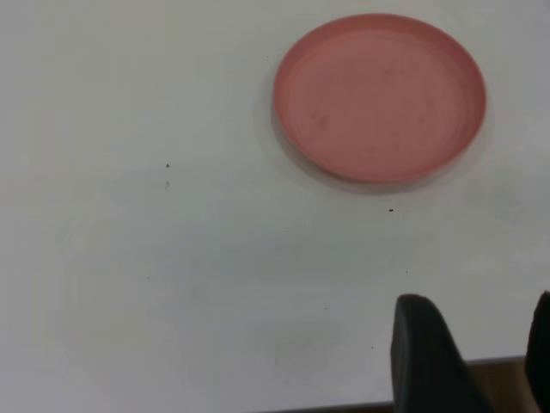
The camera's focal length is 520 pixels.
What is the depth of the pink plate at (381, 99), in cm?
49.3
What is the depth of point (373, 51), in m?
0.538
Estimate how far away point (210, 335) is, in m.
0.419
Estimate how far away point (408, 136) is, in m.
0.496
